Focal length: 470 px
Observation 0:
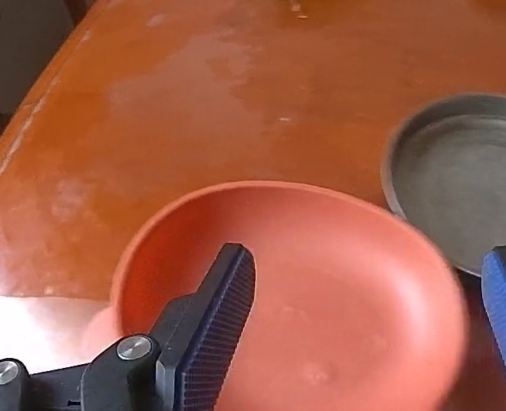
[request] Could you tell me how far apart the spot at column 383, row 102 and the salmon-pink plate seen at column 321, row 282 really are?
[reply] 14.4cm.
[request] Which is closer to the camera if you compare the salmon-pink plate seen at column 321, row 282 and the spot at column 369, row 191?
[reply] The salmon-pink plate seen at column 321, row 282.
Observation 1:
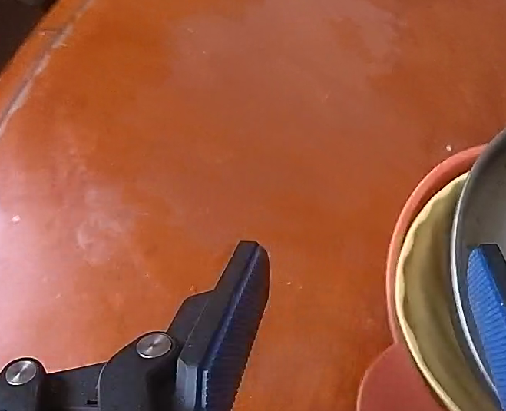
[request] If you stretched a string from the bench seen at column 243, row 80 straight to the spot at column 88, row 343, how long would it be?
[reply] 13.2cm.
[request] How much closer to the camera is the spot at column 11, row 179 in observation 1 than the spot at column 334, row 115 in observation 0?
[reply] 11.5cm.
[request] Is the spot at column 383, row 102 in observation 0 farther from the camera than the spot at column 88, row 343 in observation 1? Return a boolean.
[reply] True
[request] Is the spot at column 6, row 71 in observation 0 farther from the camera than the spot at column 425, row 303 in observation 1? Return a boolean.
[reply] True
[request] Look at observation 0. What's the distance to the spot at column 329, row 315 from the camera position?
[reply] 22.0cm.
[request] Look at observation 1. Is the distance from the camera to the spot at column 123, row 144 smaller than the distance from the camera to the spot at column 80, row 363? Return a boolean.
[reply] False
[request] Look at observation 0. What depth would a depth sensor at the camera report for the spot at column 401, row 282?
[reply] 21.4cm.
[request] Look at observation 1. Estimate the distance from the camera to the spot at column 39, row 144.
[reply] 19.7cm.
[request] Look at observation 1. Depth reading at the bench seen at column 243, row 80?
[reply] 21.4cm.
